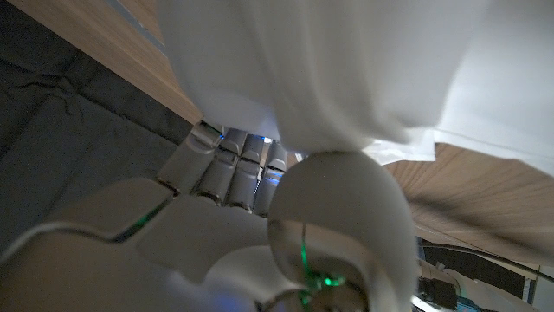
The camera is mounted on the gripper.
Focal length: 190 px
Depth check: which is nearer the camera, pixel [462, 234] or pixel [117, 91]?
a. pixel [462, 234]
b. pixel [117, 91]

a

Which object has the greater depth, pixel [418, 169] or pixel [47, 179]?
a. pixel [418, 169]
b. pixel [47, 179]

b

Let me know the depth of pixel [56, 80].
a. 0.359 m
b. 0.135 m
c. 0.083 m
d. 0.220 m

a

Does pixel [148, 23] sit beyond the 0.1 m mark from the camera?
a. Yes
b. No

a

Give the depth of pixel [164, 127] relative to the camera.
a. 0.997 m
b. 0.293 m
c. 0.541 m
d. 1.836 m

c

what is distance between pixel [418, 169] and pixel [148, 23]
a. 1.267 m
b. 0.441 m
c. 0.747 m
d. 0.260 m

d

